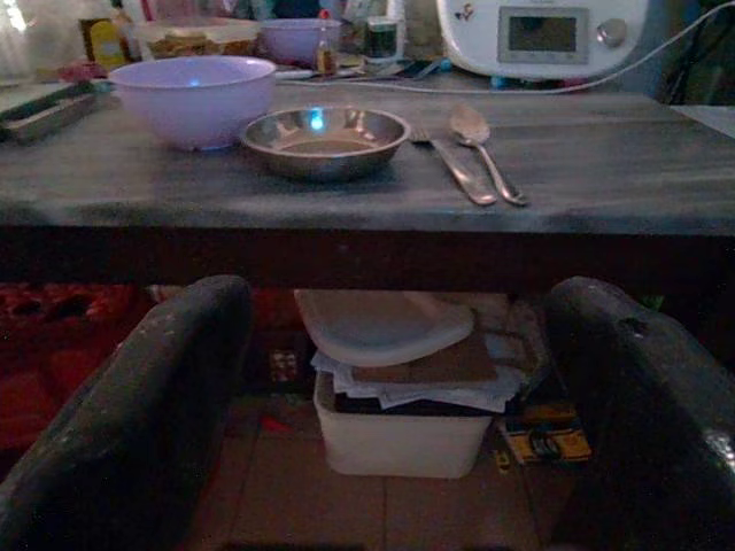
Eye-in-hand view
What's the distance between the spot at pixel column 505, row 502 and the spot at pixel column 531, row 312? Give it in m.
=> 0.370
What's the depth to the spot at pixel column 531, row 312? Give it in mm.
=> 958
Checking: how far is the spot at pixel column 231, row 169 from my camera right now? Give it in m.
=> 0.387
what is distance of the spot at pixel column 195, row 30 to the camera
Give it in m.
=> 0.626
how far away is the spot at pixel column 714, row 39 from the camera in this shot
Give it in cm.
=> 77.9
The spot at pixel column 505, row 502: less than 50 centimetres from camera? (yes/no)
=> no
